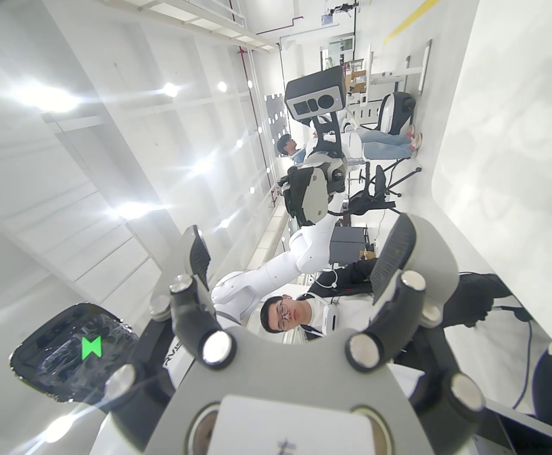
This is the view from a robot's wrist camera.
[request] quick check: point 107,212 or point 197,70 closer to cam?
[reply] Point 107,212.
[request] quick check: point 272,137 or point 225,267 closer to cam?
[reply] Point 225,267.
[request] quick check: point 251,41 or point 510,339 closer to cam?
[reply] Point 510,339.
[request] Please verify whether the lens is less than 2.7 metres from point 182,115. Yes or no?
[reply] No.
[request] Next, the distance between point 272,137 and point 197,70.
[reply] About 2.67 metres.
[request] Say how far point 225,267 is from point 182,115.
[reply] About 3.61 metres.
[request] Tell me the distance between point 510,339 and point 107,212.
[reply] About 4.71 metres.
